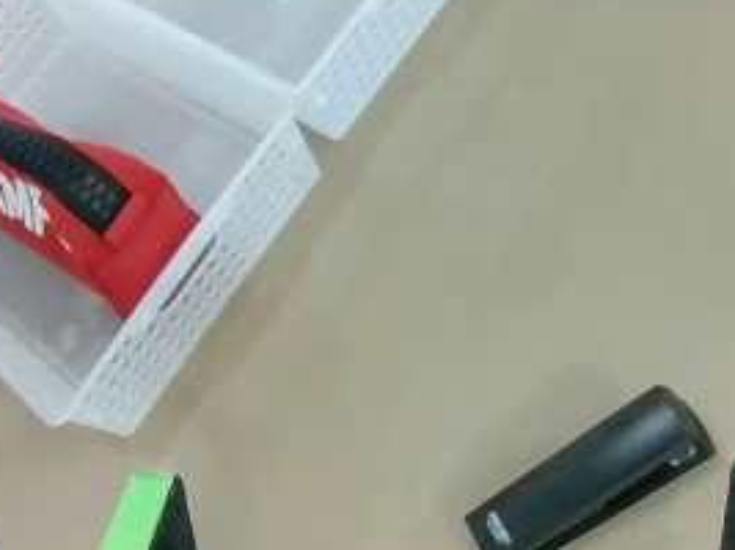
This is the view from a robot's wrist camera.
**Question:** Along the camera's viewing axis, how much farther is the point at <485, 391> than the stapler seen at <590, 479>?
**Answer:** 8.5 cm.

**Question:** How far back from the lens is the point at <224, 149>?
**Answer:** 62.2 cm.

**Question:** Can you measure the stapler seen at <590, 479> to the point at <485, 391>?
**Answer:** 9.7 cm.

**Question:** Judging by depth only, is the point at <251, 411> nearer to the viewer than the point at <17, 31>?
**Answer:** Yes.

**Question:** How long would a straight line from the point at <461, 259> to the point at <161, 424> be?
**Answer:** 19.5 cm.

